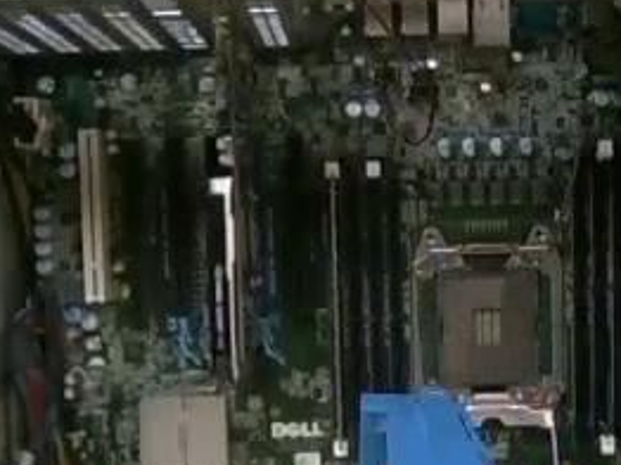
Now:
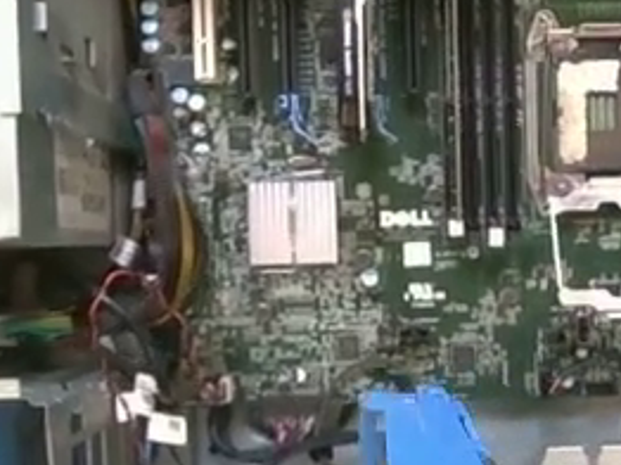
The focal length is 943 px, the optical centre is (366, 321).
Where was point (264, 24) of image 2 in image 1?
[155, 243]
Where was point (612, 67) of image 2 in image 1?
[498, 284]
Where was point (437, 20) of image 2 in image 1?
[325, 238]
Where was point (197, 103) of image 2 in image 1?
[91, 321]
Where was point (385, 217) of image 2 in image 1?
[276, 428]
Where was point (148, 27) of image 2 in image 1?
[41, 249]
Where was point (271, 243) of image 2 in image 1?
[163, 456]
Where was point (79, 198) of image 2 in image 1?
out of view
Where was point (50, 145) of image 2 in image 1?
out of view
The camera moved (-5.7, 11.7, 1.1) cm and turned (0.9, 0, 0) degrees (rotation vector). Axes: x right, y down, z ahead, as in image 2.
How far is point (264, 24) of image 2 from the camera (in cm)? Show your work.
Match in image 1: (155, 243)
Lens distortion: small
Without the rotation = (155, 243) rotated by (-0.9, 0, 0) degrees = (155, 258)
Shift in y = 258 - 24 = 234 px
Pixels from centre = 258 - 321 = -63 px
Depth = (focal length * move down - pixels from centre * move ahead) / shift = (943 * 11.7 - (-63) * 1.1) / 234 = (11033.1 - (-69.3)) / 234 = 11102.4 / 234 = 47.4 cm
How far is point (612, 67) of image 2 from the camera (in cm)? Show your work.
Match in image 1: (498, 284)
Lens distortion: small
Without the rotation = (498, 284) rotated by (-0.9, 0, 0) degrees = (498, 299)
Shift in y = 299 - 67 = 232 px
Pixels from centre = 299 - 321 = -22 px
Depth = (focal length * move down - pixels from centre * move ahead) / shift = (943 * 11.7 - (-22) * 1.1) / 232 = (11033.1 - (-24.2)) / 232 = 11057.3 / 232 = 47.7 cm
